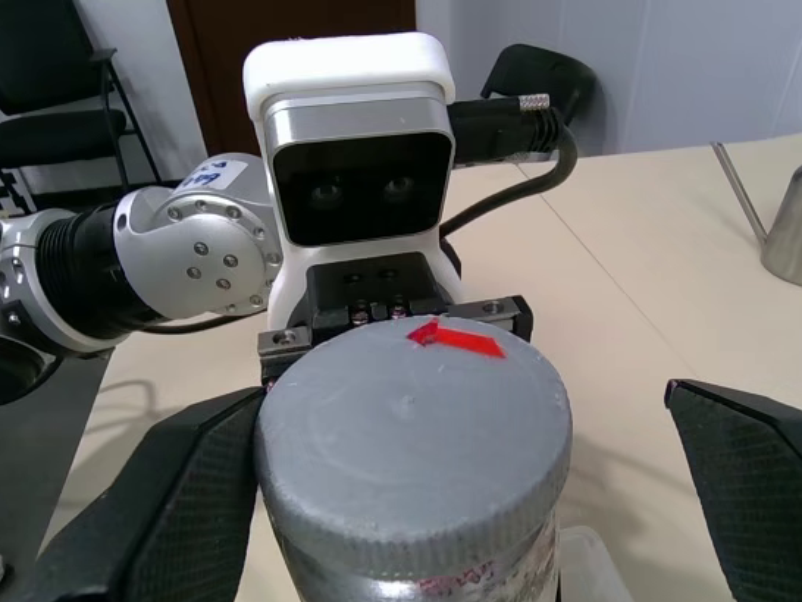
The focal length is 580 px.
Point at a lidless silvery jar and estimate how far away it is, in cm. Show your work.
Pixel: (413, 461)
Endpoints: (269, 511), (553, 511)
Span in the image = 553 - 269 = 284 px
True span ≈ 4.0 cm
Distance = focal length · true span / span in the image = 580 · 4.0 / 284 = 8.2 cm
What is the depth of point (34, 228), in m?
0.251
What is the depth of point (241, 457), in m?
0.084
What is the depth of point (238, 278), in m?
0.243
